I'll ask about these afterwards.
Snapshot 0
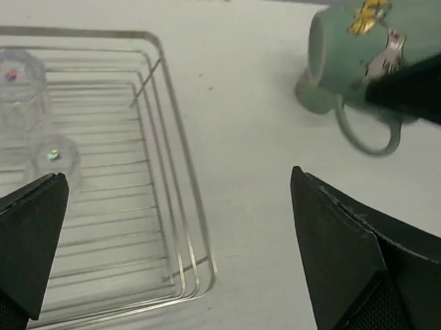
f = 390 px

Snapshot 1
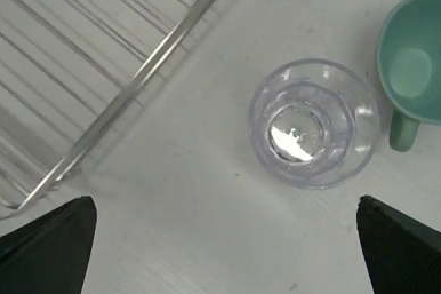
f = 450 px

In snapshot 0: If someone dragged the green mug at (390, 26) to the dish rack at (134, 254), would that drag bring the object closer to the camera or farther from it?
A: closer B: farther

B

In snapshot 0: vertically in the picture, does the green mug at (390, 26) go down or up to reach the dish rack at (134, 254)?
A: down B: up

A

